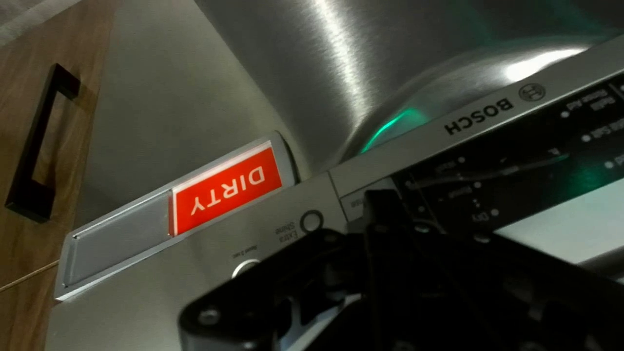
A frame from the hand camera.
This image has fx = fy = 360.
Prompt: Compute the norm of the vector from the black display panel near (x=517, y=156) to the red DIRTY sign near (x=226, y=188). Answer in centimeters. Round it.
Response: 17

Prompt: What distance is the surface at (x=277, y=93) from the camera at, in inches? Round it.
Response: 11

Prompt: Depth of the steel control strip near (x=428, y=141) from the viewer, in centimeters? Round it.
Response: 19

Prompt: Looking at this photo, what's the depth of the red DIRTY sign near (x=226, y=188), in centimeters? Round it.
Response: 23

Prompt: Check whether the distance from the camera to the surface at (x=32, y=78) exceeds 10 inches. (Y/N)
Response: Y

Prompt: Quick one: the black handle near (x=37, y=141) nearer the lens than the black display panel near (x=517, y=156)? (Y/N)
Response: N

